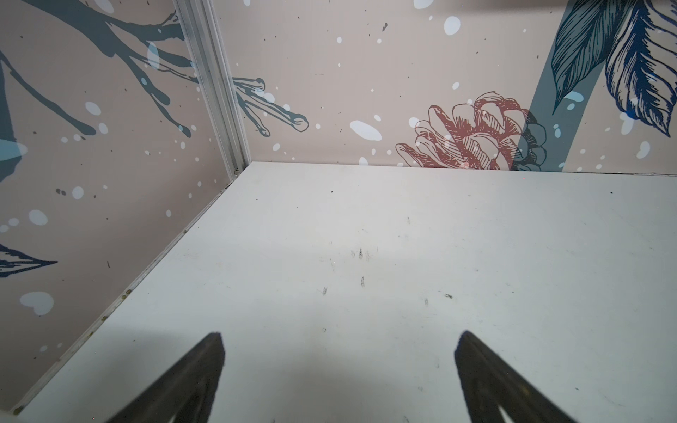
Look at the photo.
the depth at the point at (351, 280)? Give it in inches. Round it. 10
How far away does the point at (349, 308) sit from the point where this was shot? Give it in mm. 225
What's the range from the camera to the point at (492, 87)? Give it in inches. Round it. 16
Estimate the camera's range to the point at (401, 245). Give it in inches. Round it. 11
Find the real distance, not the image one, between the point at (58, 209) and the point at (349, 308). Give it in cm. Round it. 31
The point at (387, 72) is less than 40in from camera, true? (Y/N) Y
